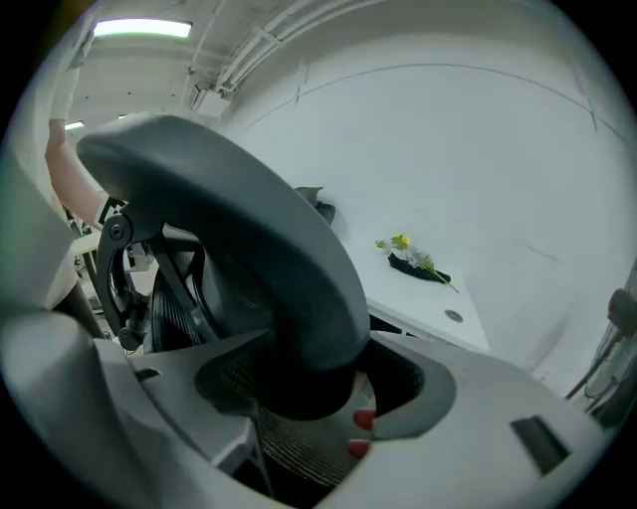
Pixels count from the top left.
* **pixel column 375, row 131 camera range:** 908 mm
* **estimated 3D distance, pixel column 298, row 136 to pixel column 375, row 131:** 889 mm
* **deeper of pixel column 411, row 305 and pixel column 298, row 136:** Pixel column 298, row 136
